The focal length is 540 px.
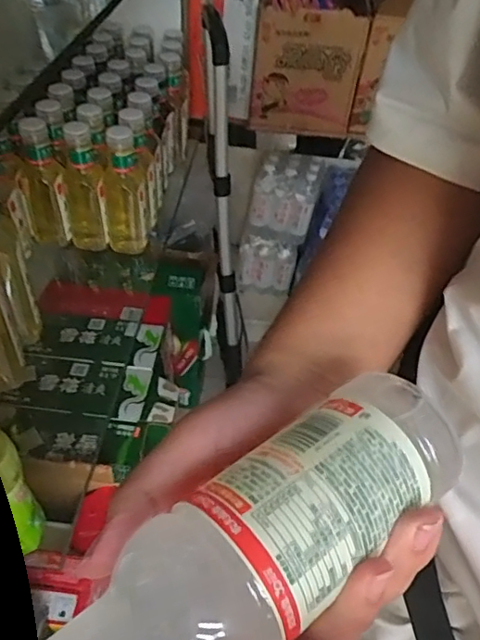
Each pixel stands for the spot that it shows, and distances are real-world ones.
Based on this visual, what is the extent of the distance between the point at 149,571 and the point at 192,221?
1091 mm

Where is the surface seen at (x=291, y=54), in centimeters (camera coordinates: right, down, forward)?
(10.7, -55.1, 117.7)

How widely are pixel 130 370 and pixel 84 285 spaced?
0.260m

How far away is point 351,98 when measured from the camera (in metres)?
1.234

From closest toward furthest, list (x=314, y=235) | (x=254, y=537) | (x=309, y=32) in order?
(x=254, y=537) < (x=309, y=32) < (x=314, y=235)

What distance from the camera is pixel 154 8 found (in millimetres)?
1133

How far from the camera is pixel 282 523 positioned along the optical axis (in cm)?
17.5

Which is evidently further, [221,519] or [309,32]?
[309,32]

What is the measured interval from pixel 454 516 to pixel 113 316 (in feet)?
3.187

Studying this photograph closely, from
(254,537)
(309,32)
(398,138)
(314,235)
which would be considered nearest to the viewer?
(254,537)

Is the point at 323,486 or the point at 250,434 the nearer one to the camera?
the point at 323,486

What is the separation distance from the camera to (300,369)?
268 mm

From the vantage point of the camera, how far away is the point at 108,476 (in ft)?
2.741

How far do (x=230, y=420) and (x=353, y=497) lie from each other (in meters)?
0.062

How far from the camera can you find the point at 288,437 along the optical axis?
20.8 cm

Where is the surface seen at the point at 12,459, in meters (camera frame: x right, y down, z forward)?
(-0.210, 0.130, 0.492)

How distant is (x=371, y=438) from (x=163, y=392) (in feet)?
2.734

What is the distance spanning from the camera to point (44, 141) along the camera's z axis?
854mm

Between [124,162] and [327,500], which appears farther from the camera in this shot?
[124,162]

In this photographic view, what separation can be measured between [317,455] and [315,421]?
0.065 feet

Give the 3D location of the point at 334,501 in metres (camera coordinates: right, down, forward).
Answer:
(0.033, 0.064, 0.184)

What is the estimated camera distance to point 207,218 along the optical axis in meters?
1.248

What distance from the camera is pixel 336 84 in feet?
3.971
